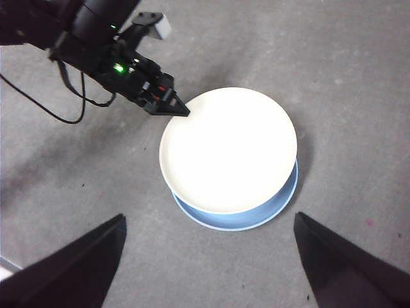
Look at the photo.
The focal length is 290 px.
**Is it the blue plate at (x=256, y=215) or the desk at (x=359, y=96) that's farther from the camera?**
The desk.

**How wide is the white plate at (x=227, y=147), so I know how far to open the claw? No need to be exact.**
202 millimeters.

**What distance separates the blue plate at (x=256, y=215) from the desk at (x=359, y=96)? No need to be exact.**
290 millimeters.

